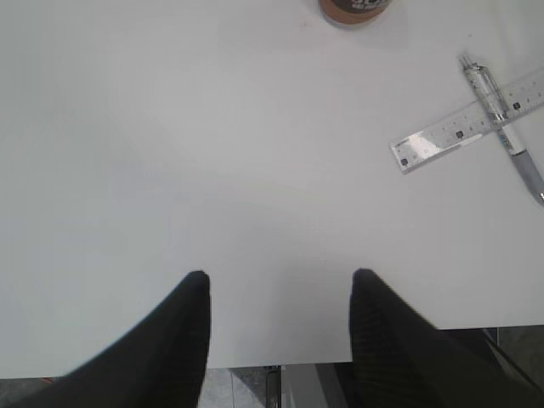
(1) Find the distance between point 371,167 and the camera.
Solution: 355 mm.
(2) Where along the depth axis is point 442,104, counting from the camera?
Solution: 354 mm.
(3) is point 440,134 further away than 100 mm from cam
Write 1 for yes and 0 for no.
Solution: 1
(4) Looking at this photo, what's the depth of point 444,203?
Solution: 359 mm.
